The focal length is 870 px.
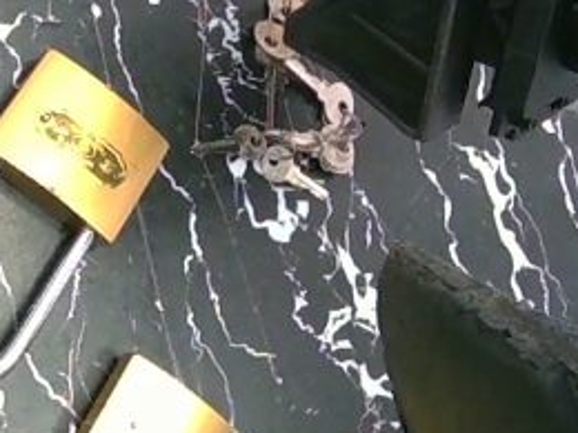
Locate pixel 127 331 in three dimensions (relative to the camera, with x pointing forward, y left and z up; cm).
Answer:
(30.7, 5.7, -4.1)

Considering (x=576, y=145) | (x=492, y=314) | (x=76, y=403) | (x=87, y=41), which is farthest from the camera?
(x=576, y=145)

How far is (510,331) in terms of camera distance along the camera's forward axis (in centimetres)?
10.7

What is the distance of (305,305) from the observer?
1.175 feet

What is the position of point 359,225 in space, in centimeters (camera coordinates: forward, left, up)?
(38.2, -2.8, -0.3)

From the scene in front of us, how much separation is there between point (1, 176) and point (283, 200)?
0.393 feet

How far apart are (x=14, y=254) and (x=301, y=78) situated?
149 millimetres

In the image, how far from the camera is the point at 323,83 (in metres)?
0.380

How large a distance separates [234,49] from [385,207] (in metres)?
0.097

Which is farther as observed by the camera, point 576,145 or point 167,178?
point 576,145

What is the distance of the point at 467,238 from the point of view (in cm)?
42.2

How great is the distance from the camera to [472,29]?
273mm

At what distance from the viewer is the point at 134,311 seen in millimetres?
310

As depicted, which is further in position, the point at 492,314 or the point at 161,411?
the point at 161,411

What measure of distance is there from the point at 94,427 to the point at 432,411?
0.178m

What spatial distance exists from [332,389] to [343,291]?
0.040 m

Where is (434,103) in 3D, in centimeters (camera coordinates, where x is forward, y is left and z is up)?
(28.4, -4.5, 3.6)

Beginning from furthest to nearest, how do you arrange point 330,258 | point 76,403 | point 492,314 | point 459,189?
point 459,189, point 330,258, point 76,403, point 492,314

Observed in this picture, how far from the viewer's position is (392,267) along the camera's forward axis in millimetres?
145

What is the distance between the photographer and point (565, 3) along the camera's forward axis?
0.255 meters

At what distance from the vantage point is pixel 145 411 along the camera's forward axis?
289 mm

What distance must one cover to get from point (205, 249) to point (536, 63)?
136 millimetres

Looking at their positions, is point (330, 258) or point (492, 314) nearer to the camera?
point (492, 314)
